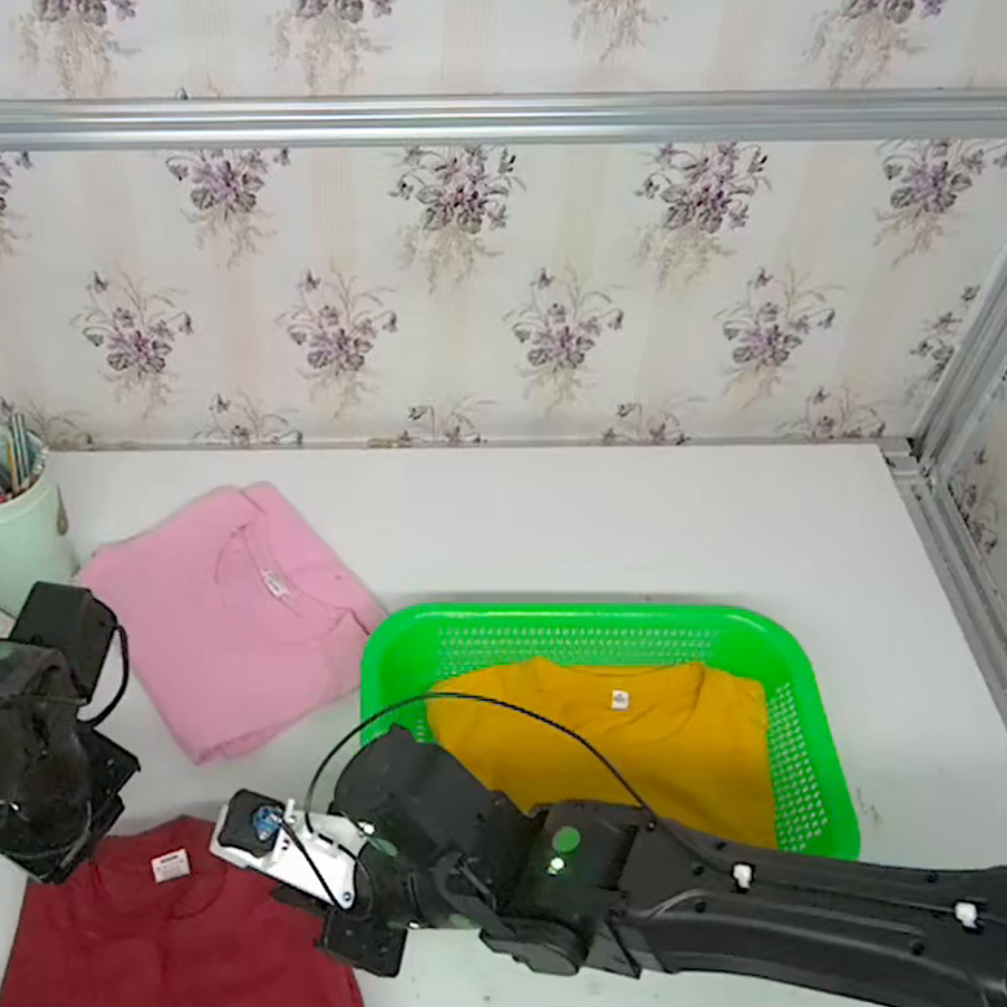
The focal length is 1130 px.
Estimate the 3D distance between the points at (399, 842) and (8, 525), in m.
0.546
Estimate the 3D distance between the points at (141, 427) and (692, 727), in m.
0.660
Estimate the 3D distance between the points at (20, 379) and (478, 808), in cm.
80.4
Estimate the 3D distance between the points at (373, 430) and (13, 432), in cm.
40.7
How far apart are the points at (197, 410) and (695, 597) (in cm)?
55.9
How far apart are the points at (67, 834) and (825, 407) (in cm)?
94.3
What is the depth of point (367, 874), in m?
0.677
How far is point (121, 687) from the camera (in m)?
0.752
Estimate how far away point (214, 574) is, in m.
1.101
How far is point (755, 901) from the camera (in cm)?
51.8
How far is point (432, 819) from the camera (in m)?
0.582
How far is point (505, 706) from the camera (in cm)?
67.0
